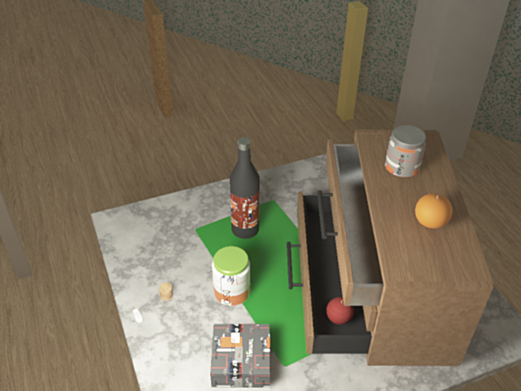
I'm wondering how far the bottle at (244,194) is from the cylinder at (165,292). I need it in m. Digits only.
0.31
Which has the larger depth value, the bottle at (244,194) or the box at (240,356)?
bottle
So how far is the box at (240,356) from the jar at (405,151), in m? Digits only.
0.58
